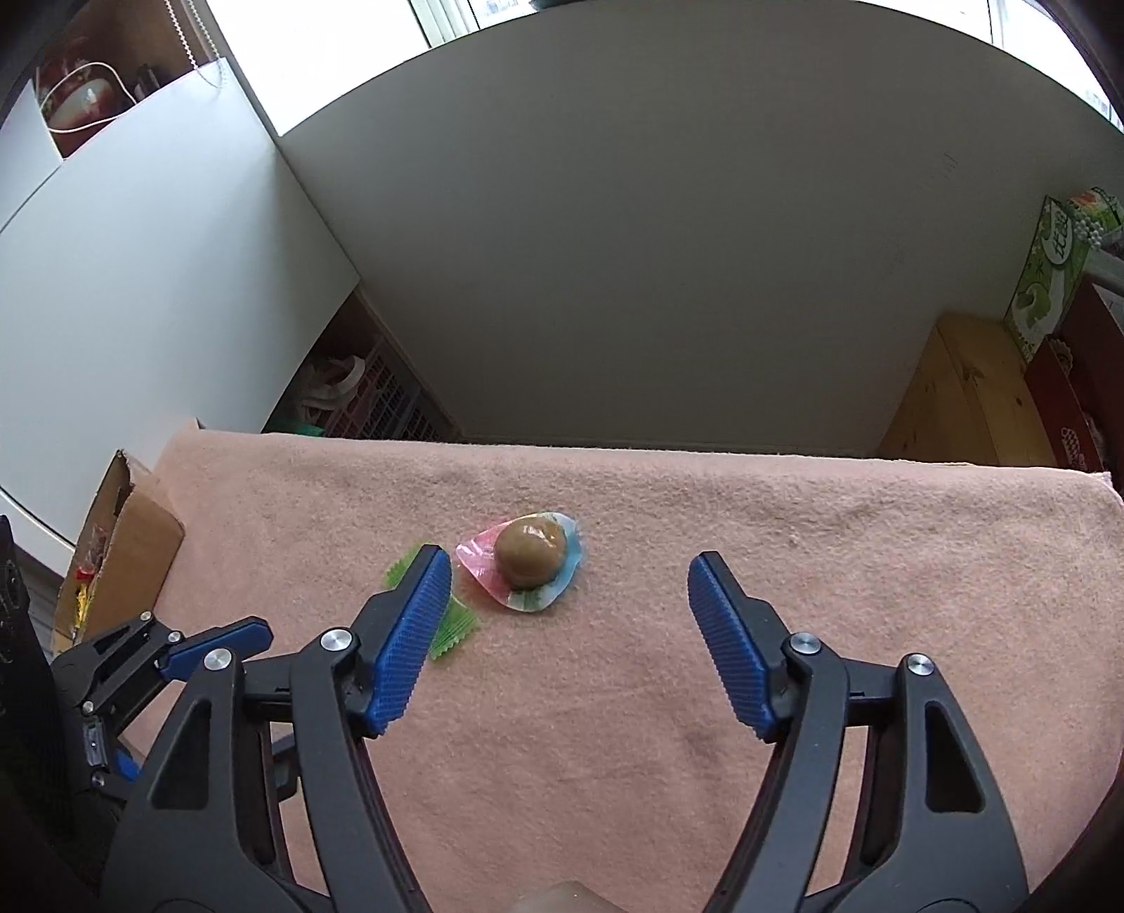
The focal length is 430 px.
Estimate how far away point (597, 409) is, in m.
0.829
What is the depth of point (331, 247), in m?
0.587
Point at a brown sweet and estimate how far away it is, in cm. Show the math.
Position in the image: (532, 543)
Opposite edges: (494, 559), (566, 546)
Apparent size = √((566 - 494)² + (559 - 546)²) = 73 px
Physical size ≈ 2.7 cm
Distance from the camera = focal length × physical size / apparent size = 430 × 2.7 / 73 = 15.9 cm
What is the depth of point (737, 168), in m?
0.385
